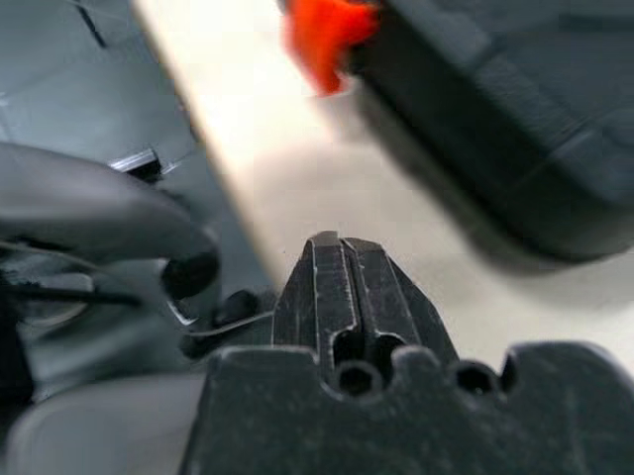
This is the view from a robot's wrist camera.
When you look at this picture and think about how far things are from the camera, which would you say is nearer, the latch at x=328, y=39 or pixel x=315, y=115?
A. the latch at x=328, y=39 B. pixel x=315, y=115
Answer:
A
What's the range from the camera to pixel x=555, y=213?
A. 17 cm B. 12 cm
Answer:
B
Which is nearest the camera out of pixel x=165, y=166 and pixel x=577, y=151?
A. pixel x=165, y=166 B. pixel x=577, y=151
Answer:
B
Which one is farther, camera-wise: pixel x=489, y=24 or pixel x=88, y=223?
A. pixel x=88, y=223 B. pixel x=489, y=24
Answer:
A
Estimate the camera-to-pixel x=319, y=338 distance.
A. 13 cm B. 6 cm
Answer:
B
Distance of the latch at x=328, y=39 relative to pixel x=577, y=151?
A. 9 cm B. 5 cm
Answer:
A
